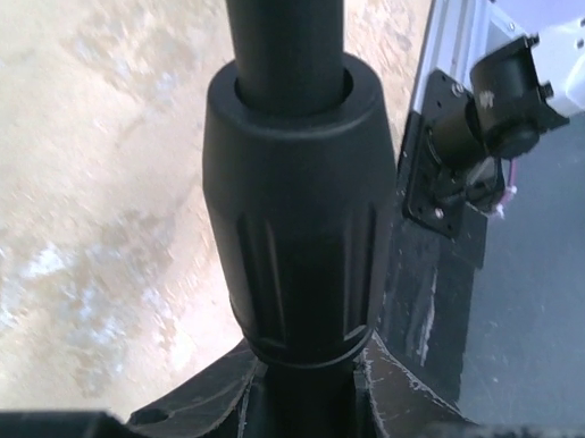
Q: Along the viewing direction, how far away is the spot at <517, 421>? Report lengths in mm.
A: 459 millimeters
Q: Is the gap between the camera and the spot at <465, 266> smaller than 1100 millimeters? (yes/no)
A: yes
Q: Is the camera closer to the spot at <115, 276> than to the spot at <475, 365>? (yes/no)
A: yes
Q: Compare the spot at <552, 371> with the spot at <504, 95>: which one is closer to the camera?
A: the spot at <504, 95>
Q: camera to the spot at <578, 150> distance pls
Report lengths in mm.
A: 668 millimeters
Q: how far away is the spot at <504, 95> from the spot at <578, 150>
Report lengths in mm.
A: 351 millimeters
Q: What is the distance between the spot at <115, 276> and the spot at <465, 266>, measured point to point? Report lengths in mm.
A: 332 millimeters
